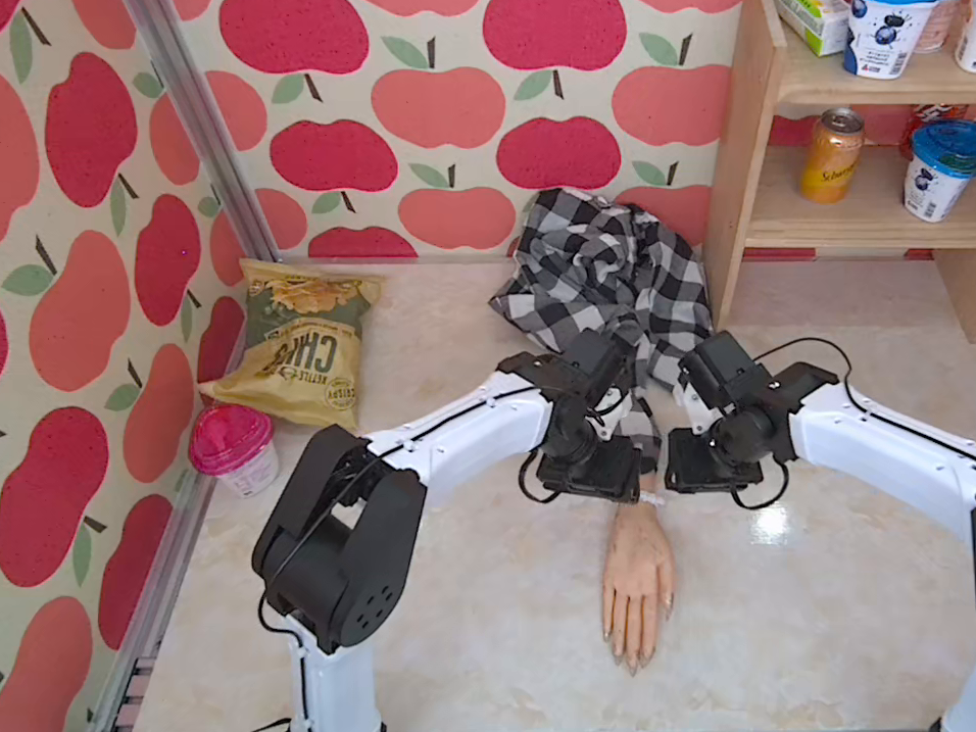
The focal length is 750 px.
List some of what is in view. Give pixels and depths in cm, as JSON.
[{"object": "orange soda can", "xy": [834, 142], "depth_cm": 93.2}, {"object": "yellow green chips bag", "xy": [302, 327], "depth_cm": 104.1}]
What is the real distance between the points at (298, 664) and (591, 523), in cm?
44.3
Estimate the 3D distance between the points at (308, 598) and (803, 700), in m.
0.574
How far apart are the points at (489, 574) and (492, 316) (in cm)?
39.6
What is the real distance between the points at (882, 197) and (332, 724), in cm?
88.9
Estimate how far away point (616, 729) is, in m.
0.797
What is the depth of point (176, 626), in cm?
86.8
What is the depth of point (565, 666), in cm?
84.0
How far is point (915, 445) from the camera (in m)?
0.557
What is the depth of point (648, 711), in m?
0.808
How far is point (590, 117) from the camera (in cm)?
107.6
